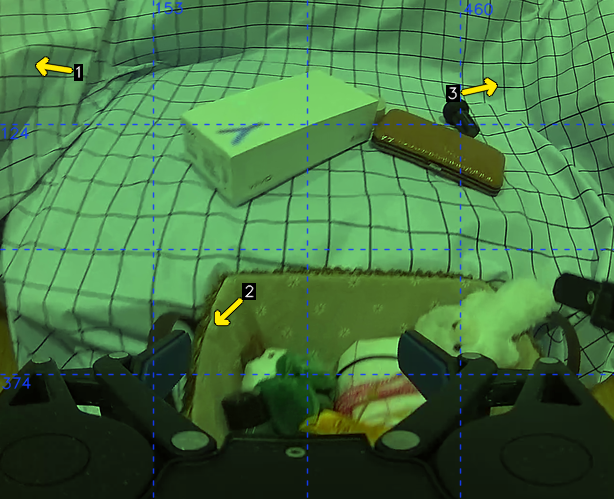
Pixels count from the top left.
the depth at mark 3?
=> 45.8 centimetres
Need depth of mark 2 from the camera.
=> 22.6 centimetres
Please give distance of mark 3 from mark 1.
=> 62.9 centimetres
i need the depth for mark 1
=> 29.0 centimetres
